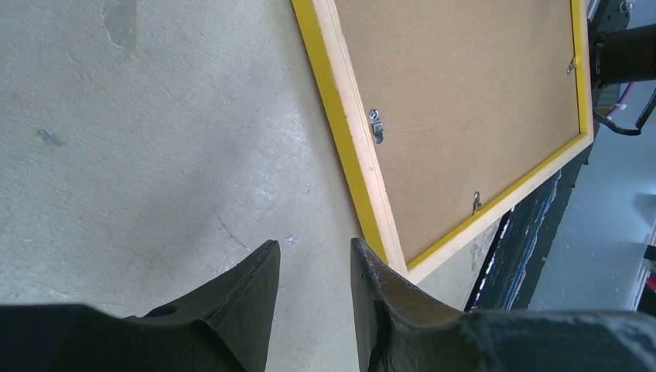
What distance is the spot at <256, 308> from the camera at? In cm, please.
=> About 9.8 centimetres.
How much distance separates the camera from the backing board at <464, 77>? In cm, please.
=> About 27.2 centimetres.
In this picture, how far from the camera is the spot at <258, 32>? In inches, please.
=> About 7.5 inches.
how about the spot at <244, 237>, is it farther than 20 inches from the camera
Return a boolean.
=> False
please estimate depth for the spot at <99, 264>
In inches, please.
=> About 6.5 inches.
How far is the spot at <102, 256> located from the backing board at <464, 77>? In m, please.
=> About 0.278 metres.
